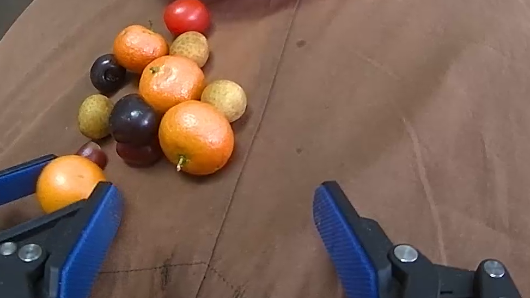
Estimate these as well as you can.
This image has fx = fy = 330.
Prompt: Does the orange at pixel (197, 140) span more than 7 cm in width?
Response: no

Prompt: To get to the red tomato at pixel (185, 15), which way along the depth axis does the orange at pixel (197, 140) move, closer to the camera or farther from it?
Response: farther

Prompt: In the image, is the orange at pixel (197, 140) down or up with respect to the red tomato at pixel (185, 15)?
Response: down

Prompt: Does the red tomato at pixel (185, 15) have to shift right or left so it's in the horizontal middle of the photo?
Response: right

